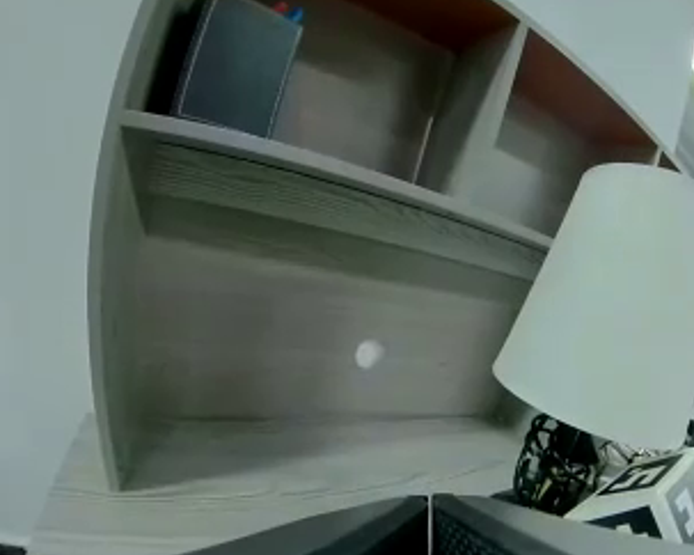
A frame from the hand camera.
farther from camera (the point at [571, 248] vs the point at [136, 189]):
The point at [136, 189]
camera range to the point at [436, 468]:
417 millimeters
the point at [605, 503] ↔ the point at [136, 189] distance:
451 millimeters
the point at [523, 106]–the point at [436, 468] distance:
546 millimeters
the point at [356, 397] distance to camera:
508 millimeters
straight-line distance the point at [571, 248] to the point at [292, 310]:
339 millimeters
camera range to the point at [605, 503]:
144 millimeters
